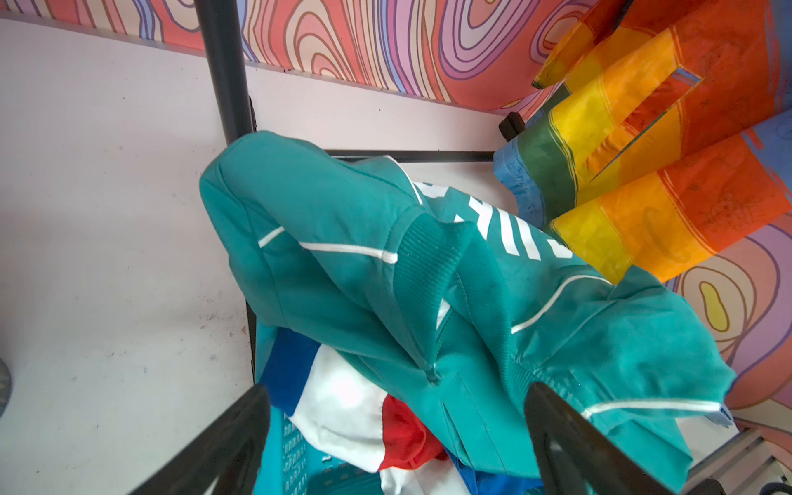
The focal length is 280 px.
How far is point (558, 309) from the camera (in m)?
0.212
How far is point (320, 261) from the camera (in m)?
0.149
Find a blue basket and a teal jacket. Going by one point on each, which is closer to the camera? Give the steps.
Blue basket: at (331, 478), depth ≈ 26.8 cm
Teal jacket: at (452, 301), depth ≈ 21.4 cm
Depths: 21.4 < 26.8
Answer: teal jacket
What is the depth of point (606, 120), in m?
0.325
